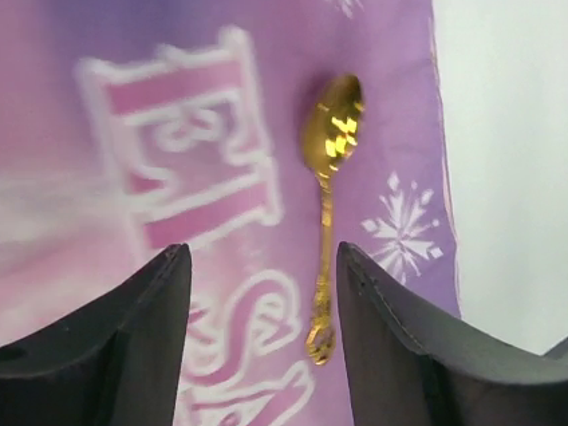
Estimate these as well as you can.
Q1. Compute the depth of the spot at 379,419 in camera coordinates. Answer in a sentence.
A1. The spot at 379,419 appears at a camera distance of 9.4 cm.

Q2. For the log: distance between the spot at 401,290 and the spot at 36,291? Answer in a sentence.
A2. The spot at 401,290 and the spot at 36,291 sit about 15.6 cm from each other.

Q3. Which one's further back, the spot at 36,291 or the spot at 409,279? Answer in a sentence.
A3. Ranking the spot at 36,291 and the spot at 409,279 by depth, the farther comes out as the spot at 409,279.

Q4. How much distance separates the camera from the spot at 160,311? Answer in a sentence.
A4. The photo places the spot at 160,311 at a depth of 10.8 cm.

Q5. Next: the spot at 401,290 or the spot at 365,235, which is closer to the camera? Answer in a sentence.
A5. For the spot at 401,290 versus the spot at 365,235, closer to the camera is the spot at 401,290.

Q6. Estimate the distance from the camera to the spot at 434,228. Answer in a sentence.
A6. Along the camera's viewing axis, the spot at 434,228 is 33.1 cm out.

